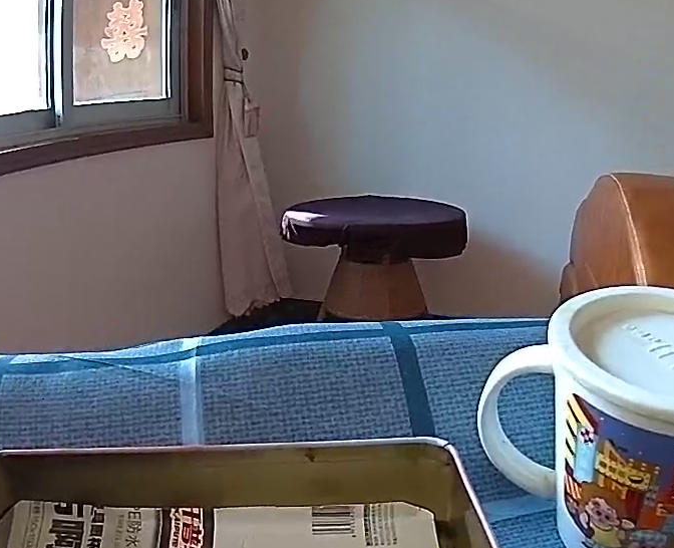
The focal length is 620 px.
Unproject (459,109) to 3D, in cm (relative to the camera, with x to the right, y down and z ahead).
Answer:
(45.4, -64.4, 228.8)

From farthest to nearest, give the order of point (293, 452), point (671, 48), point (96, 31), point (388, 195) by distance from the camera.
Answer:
point (388, 195) > point (671, 48) > point (96, 31) > point (293, 452)

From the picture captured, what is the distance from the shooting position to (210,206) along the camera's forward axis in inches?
91.18

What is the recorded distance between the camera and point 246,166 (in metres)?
2.31

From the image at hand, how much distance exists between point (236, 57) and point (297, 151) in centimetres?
47.8

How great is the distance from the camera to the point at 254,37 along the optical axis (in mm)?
2442

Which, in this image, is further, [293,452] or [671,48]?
[671,48]

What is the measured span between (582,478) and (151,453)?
0.552 ft

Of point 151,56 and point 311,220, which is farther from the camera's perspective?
point 151,56

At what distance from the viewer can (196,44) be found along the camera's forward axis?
2153 millimetres

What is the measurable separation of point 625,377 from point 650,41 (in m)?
2.27

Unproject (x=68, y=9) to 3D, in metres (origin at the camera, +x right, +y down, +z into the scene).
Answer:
(-0.786, -0.820, 1.592)

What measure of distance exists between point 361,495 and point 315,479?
2.2 centimetres

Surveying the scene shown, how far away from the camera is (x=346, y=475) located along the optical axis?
24.1 centimetres

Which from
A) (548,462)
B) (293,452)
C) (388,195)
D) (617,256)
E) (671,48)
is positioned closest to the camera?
(293,452)

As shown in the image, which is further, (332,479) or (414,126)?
(414,126)

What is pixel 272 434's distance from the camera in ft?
0.89

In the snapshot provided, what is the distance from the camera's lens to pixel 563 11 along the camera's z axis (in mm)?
2067

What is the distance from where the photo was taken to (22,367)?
0.29 meters

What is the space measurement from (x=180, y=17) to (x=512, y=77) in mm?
1230

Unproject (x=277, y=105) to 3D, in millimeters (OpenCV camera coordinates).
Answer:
(-249, -704, 2492)

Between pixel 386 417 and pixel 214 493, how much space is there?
3.42 inches

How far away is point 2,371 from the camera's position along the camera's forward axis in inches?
11.14
